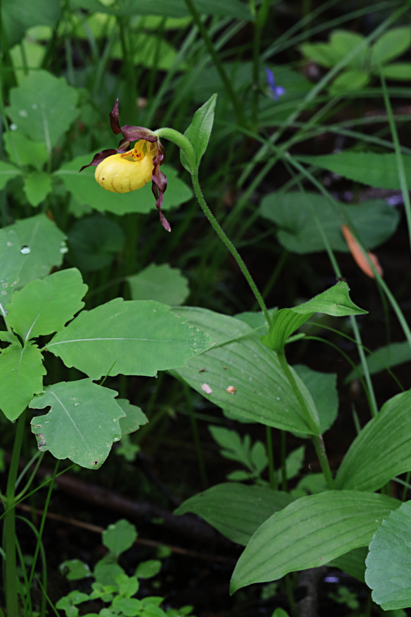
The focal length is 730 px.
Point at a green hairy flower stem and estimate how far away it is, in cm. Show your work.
Position in the image: (207, 212)
Edges: (167, 127), (270, 323)
Size in the image = sqrt((270 - 167)**2 + (323 - 127)**2) = 221 px
Physical size ~ 12.6 cm
Depth = focal length * physical size / size in the image = 730 * 12.6 / 221 = 41.6 cm
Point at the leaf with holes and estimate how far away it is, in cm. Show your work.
Position in the image: (77, 422)
Edges: (32, 401), (117, 440)
Size in the image = sqrt((117 - 32)**2 + (440 - 401)**2) = 94 px
Physical size ~ 4.9 cm
Depth = focal length * physical size / size in the image = 730 * 4.9 / 94 = 38.1 cm
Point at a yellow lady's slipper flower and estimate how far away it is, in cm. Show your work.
Position in the image: (132, 163)
Edges: (109, 112), (170, 231)
Size in the image = sqrt((170 - 109)**2 + (231 - 112)**2) = 134 px
Physical size ~ 7.4 cm
Depth = focal length * physical size / size in the image = 730 * 7.4 / 134 = 40.3 cm
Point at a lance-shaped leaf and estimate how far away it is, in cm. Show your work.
Position in the image: (311, 534)
Edges: (233, 572), (395, 499)
Size in the image = sqrt((395 - 233)**2 + (572 - 499)**2) = 178 px
Physical size ~ 10.3 cm
Depth = focal length * physical size / size in the image = 730 * 10.3 / 178 = 42.2 cm
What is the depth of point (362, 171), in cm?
59.2
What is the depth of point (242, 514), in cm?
49.6
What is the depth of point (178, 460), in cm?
69.5
